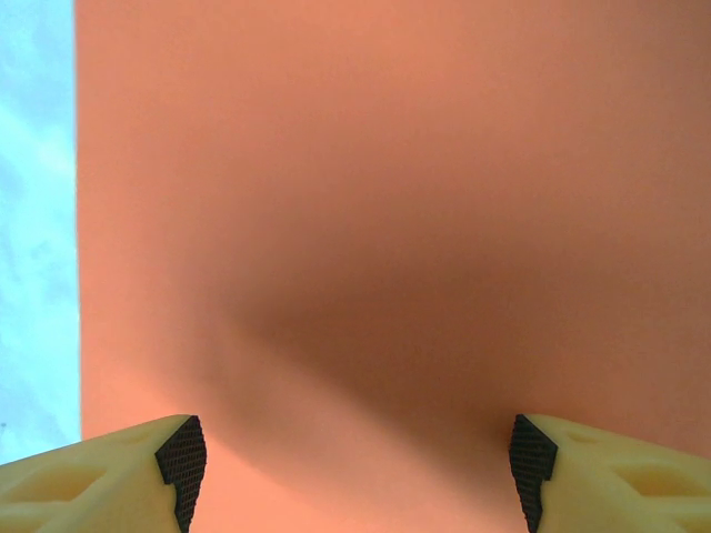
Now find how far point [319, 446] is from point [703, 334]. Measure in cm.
8.7 cm
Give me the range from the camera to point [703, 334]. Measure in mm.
Point [703, 334] sits about 86 mm away.
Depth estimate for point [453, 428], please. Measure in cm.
About 10.0 cm from the camera.
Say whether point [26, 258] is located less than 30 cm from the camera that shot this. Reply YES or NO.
YES.
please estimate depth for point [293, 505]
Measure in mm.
Depth: 112 mm.
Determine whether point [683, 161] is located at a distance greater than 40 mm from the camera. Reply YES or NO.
YES.
